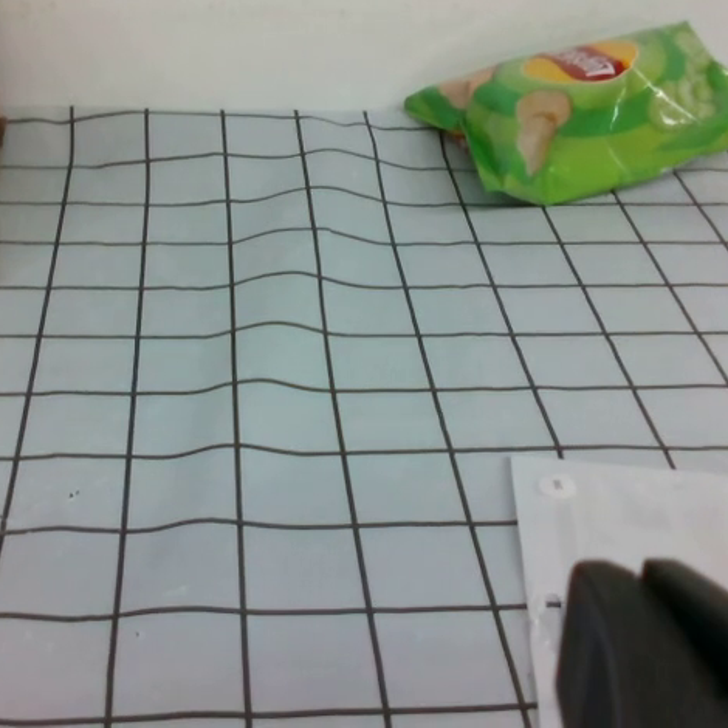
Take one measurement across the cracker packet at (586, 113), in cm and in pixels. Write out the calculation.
True size: about 8.7 cm
Opposite edges: (569, 48), (607, 189)
Size in pixels = sqrt((607 - 569)^2 + (189 - 48)^2) = 146 px
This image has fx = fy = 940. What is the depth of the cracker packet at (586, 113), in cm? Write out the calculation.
Distance from the camera = focal length * true size / size in pixels = 940 * 8.7 / 146 = 56.0 cm
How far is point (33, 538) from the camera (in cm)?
37.4
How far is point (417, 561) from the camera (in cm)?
38.0
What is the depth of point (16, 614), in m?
0.350
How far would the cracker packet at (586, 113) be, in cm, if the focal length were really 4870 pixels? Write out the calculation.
Distance from the camera = focal length * true size / size in pixels = 4870 * 8.7 / 146 = 290.2 cm
